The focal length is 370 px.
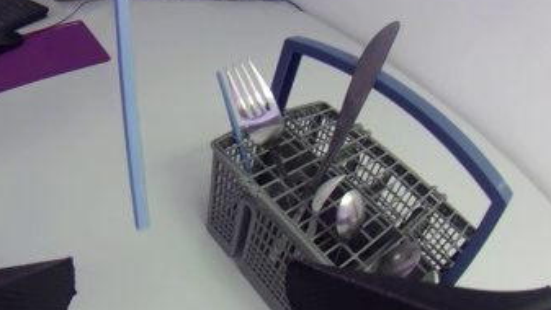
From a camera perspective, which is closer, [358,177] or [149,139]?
[358,177]

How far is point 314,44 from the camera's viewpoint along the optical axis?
280 mm

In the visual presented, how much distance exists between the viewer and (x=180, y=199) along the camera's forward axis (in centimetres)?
41.3

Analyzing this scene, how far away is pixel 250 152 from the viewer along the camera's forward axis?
0.321m

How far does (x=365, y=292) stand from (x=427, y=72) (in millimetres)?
791

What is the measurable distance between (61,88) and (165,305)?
422mm

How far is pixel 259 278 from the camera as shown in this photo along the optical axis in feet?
1.088

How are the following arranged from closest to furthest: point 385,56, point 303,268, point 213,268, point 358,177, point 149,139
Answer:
point 303,268 < point 385,56 < point 358,177 < point 213,268 < point 149,139

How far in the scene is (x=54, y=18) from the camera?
2.485ft

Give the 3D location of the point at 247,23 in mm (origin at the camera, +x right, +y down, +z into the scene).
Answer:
(-55, -312, 846)

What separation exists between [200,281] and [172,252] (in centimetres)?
4.4

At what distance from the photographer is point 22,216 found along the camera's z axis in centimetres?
34.3

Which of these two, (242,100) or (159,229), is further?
(159,229)

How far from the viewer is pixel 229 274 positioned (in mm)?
355

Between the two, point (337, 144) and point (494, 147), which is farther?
point (494, 147)

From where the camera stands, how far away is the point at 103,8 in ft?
2.699

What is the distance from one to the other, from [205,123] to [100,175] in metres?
0.174

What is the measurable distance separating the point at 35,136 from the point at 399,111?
60.9 centimetres

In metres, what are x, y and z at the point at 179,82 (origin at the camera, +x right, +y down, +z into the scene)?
(-0.158, -0.123, 0.598)

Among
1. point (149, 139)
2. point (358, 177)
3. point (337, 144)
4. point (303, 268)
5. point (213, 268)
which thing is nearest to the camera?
point (303, 268)

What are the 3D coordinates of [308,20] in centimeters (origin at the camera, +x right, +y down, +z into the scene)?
(9.8, -35.1, 93.5)

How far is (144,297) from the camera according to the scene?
1.030 feet

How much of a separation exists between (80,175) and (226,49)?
0.415 m
